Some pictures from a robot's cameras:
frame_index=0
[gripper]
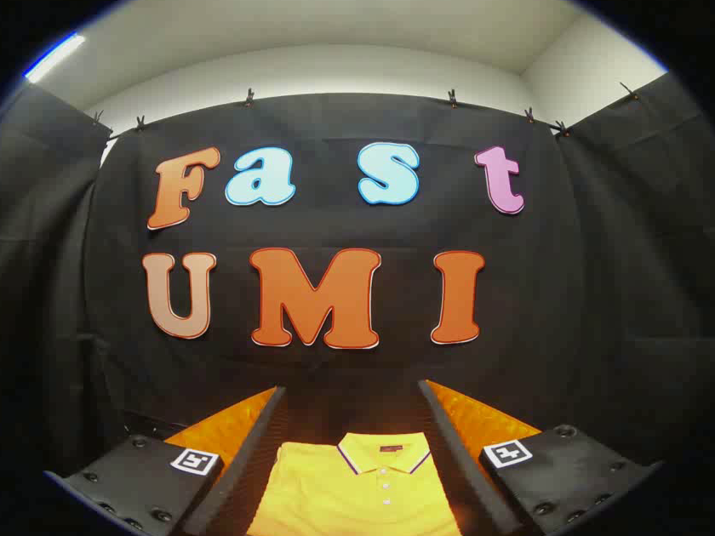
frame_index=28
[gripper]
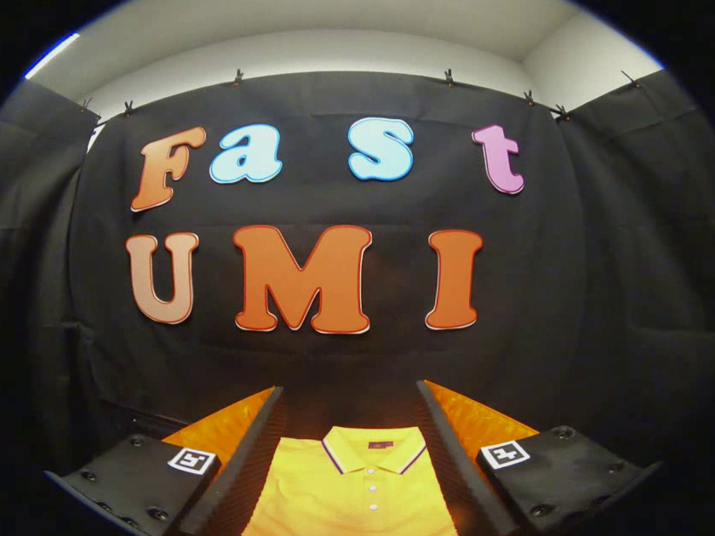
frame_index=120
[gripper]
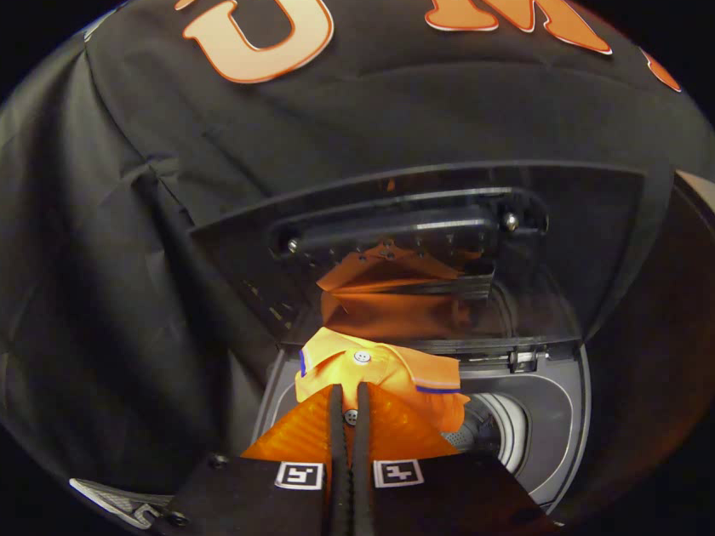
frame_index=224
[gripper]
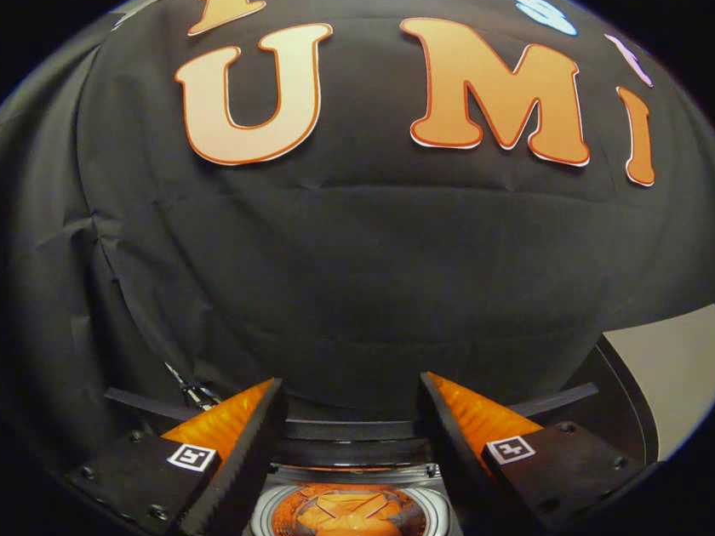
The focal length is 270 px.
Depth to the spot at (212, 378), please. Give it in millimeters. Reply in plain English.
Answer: The estimated depth of the spot at (212, 378) from the camera is 696 mm.
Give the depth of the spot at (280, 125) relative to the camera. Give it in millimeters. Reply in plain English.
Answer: The estimated depth of the spot at (280, 125) from the camera is 380 mm.
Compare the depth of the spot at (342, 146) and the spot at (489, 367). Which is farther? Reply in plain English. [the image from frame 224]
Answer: Between the spot at (489, 367) and the spot at (342, 146), the one that lies farther from the camera is the spot at (489, 367).
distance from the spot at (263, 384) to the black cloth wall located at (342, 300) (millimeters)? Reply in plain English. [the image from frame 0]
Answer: Taking depth into account, the spot at (263, 384) and the black cloth wall located at (342, 300) are 410 mm apart.
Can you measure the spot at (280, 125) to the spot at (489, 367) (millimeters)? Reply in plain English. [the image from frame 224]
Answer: From the spot at (280, 125) to the spot at (489, 367) it is 771 mm.
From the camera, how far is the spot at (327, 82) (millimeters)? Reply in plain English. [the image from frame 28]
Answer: In camera coordinates, the spot at (327, 82) has a depth of 788 mm.
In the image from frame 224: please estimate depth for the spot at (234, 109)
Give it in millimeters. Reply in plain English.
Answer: The distance between the lens and the spot at (234, 109) is 363 mm.
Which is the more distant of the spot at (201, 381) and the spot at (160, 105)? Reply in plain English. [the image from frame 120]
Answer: Measured from the camera, the farther of the spot at (201, 381) and the spot at (160, 105) is the spot at (201, 381).
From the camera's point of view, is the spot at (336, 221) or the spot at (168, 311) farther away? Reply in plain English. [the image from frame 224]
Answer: Looking at the spot at (168, 311) and the spot at (336, 221), the one further back is the spot at (168, 311).
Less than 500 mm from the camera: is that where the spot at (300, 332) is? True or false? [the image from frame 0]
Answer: False.
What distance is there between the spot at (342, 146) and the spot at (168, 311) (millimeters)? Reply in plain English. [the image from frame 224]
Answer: The distance separating the spot at (342, 146) and the spot at (168, 311) is roughly 609 mm.
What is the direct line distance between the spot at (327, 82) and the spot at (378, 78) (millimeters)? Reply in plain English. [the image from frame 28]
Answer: The segment joining the spot at (327, 82) and the spot at (378, 78) has a length of 196 mm.
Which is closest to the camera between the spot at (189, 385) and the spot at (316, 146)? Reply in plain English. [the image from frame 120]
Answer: Checking the spot at (189, 385) against the spot at (316, 146), the one with less depth is the spot at (316, 146).
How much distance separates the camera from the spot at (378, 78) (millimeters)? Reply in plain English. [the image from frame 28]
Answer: In camera coordinates, the spot at (378, 78) has a depth of 799 mm.
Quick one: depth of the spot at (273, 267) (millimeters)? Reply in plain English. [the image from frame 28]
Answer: The spot at (273, 267) appears at a camera distance of 733 mm.
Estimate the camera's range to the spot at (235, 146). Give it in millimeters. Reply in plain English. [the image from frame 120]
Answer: The range from the camera to the spot at (235, 146) is 536 mm.
